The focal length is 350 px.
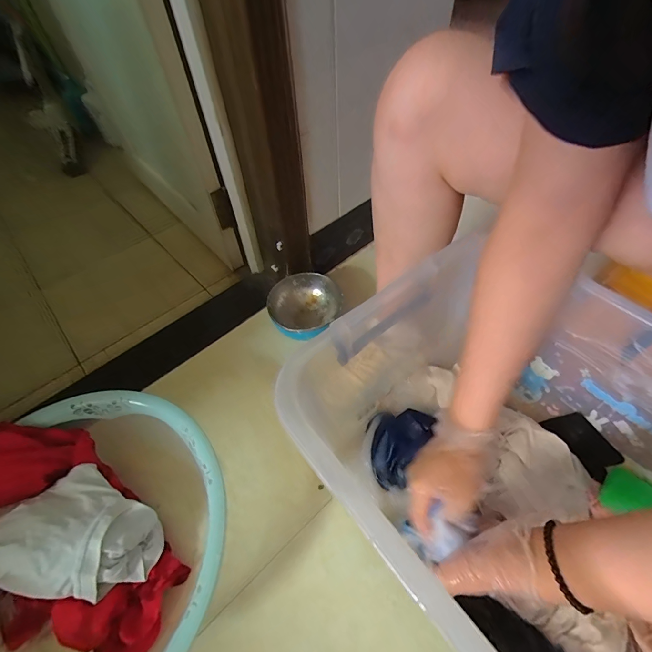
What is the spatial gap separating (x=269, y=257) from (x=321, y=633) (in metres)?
0.66

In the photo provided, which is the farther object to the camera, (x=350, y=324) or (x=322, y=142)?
(x=322, y=142)

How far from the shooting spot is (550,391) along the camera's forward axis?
0.45 metres

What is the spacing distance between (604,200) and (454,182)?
5.47 inches

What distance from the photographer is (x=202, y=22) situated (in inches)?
19.35

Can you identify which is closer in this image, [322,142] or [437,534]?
[437,534]

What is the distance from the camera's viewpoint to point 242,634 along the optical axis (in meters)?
0.43

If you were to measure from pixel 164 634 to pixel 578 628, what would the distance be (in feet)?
1.55

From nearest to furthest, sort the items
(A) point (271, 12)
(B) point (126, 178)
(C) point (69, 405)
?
(A) point (271, 12), (C) point (69, 405), (B) point (126, 178)

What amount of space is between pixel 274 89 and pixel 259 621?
710mm

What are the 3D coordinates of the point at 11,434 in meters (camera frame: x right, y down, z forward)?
(-0.421, 0.145, 0.462)

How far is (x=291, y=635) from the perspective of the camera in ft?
1.41

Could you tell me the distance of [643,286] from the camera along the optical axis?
44.5 cm

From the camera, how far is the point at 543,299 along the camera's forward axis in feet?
1.02

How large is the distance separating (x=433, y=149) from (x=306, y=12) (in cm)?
30.0

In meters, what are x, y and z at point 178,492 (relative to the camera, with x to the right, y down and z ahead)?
(-0.231, 0.261, 0.540)

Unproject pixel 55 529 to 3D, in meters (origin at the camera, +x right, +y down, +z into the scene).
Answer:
(-0.322, 0.242, 0.410)

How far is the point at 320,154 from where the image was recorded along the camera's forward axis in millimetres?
617

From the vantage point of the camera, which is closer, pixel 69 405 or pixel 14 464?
pixel 14 464

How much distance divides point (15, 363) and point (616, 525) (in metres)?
1.49

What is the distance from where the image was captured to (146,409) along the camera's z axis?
49.2 centimetres

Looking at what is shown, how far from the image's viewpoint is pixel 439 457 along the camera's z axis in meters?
0.34

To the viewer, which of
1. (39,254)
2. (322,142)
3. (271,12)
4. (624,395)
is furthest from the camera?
(39,254)
